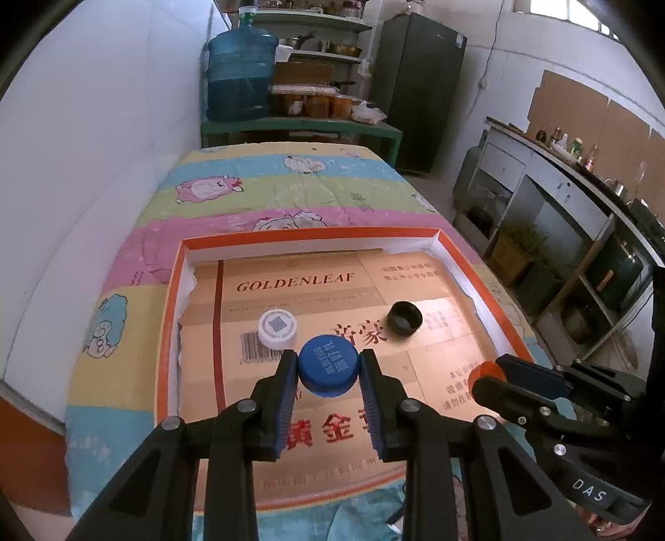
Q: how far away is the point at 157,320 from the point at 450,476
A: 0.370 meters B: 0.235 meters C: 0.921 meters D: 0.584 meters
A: B
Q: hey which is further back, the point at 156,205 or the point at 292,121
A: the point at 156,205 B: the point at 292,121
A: B
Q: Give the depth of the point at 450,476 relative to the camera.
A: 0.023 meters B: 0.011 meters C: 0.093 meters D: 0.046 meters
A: D
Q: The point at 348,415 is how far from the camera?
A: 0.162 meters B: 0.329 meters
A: A
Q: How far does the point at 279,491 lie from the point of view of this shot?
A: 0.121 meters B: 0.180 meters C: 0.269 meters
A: A
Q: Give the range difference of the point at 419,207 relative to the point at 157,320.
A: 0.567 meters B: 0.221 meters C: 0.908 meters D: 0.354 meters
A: B
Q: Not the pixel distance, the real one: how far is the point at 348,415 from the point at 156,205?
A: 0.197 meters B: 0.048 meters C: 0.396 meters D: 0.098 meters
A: C
